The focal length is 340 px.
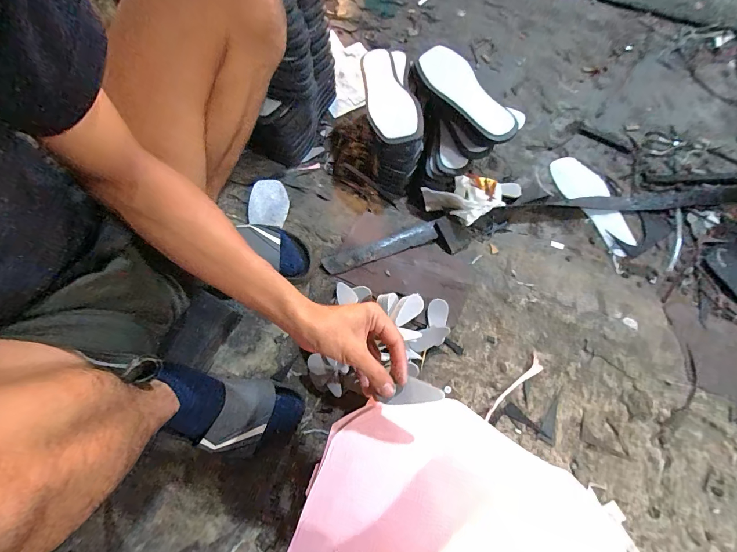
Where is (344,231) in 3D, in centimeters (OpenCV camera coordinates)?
(-4.7, -8.6, 65.0)

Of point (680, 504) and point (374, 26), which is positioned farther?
point (374, 26)

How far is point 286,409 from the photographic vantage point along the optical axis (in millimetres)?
513

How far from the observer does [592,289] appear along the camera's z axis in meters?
0.615

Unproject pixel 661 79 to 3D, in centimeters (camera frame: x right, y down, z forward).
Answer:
(66.7, -44.7, 76.4)

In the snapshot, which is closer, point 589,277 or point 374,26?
point 589,277

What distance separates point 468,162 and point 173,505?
738 millimetres

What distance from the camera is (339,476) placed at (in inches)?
14.57

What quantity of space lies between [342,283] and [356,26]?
0.771 meters

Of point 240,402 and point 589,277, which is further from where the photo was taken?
point 589,277

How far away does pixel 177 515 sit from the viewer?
486mm

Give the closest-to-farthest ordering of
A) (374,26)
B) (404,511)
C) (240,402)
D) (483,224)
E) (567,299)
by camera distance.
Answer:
(404,511), (240,402), (567,299), (483,224), (374,26)

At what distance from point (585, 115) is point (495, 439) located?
29.59 inches

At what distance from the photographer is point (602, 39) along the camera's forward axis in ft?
2.667

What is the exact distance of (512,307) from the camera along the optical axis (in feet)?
1.909

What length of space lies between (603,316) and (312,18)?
2.332ft

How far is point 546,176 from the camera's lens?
72.8cm

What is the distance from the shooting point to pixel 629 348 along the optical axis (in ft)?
1.763

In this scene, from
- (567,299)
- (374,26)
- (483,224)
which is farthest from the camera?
(374,26)

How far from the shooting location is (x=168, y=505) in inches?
19.31

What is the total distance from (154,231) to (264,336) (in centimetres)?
27.7

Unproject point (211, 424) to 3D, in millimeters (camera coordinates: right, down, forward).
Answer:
(-217, 205, 465)

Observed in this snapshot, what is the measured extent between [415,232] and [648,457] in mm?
498
